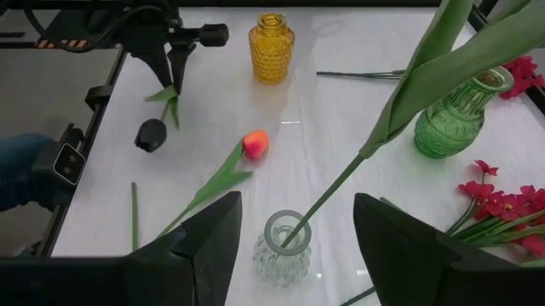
Along the approach vector, what's the offset from the TCP to the green leaf at (167, 93), in cm? Number only.
30.9

Where does the green leaf at (167, 93) sit, left or right, with respect to the gripper?
left

